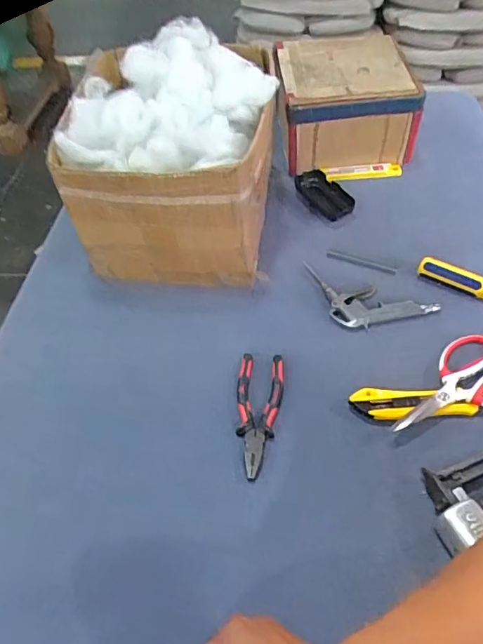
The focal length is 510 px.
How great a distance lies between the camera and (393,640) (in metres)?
0.319

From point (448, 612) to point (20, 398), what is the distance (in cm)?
51.3

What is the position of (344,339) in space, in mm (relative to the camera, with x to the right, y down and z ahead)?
(132, 22, 647)

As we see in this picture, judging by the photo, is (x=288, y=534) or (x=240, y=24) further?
(x=240, y=24)

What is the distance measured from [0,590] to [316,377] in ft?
1.301

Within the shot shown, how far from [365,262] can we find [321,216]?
0.110 meters

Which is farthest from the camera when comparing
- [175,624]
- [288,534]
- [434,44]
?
[434,44]

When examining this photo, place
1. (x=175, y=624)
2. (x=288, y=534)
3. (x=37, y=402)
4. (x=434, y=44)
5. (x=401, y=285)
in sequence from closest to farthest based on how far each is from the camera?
(x=175, y=624)
(x=288, y=534)
(x=37, y=402)
(x=401, y=285)
(x=434, y=44)

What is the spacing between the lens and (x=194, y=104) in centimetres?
63.0

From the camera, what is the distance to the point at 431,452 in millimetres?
551

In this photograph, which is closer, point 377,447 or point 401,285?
point 377,447

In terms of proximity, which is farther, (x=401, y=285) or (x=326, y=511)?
(x=401, y=285)

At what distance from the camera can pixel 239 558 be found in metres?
0.502

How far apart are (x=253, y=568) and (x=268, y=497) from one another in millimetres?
71

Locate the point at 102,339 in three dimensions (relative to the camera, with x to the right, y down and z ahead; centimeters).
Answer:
(-18.5, 2.3, 67.0)

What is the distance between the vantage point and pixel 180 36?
2.237 feet

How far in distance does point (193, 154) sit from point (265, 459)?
0.368m

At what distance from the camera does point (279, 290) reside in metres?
0.703

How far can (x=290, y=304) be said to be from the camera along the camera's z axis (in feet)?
2.262

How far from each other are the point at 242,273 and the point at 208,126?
7.58 inches

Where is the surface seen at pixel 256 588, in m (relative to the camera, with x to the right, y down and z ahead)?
(0.015, 0.256, 0.486)

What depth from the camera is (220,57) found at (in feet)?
2.275

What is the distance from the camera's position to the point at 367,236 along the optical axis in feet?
2.528
